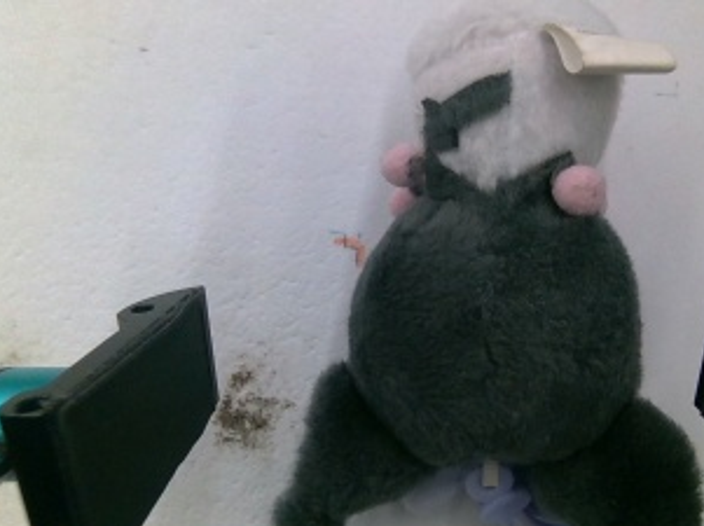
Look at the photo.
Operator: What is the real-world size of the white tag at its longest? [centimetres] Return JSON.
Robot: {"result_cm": 2.2}
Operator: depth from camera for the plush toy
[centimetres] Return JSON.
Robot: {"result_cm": 9.3}
